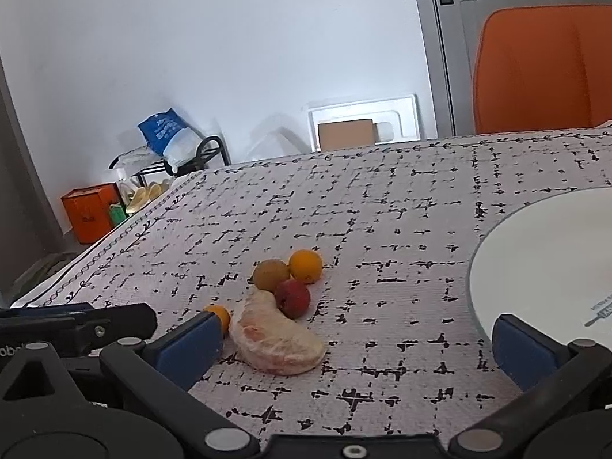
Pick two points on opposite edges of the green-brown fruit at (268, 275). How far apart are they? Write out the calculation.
Physical span ~ 2.8 cm
Endpoints: (256, 287), (283, 262)
Apparent span = sqrt((283 - 256)**2 + (287 - 262)**2) = 37 px
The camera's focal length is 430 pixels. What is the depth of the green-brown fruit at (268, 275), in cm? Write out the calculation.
Depth = focal length * physical span / apparent span = 430 * 2.8 / 37 = 32.5 cm
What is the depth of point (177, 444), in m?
0.052
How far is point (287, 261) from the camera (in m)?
0.337
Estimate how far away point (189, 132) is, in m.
1.942
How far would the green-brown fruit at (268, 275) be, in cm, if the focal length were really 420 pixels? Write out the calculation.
Depth = focal length * physical span / apparent span = 420 * 2.8 / 37 = 31.8 cm
